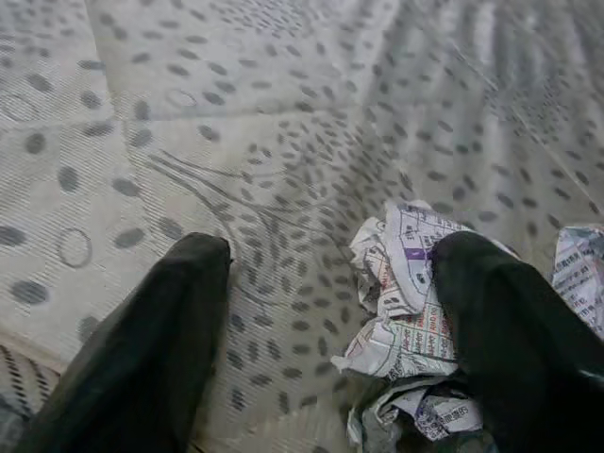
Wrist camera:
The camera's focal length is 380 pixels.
the point at <508, 272> or the point at <111, 47> nearer to camera
Reply in plain English.
It's the point at <508, 272>.
If I'm looking through this camera, how far away is the point at <344, 177>, in inches? Reply in plain English.
5.6 inches from the camera.
Please tell me the depth of the point at <101, 204> as seen from the camera. Measure in inches. Reply in plain English.
Roughly 4.2 inches.
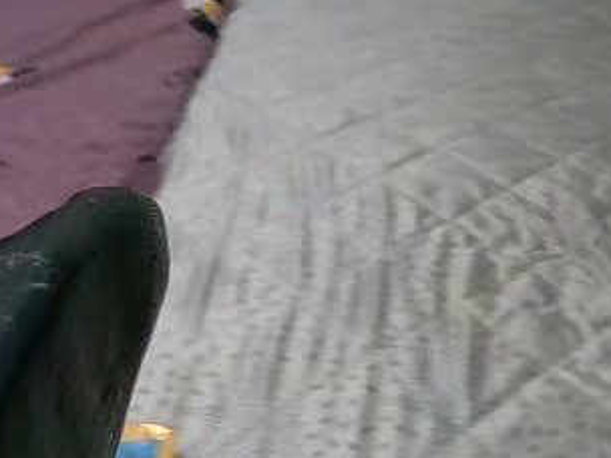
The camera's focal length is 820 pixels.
the point at <135, 454> or the point at <573, 376> nearer to camera
Reply in plain English.
It's the point at <135, 454>.
If I'm looking through this camera, how far away is the point at <304, 95>, in inches? Reply in plain English.
38.2 inches from the camera.
Please tell me the depth of the point at <105, 45> as seen from the camera. Measure in inches. Reply in plain English.
Roughly 38.8 inches.
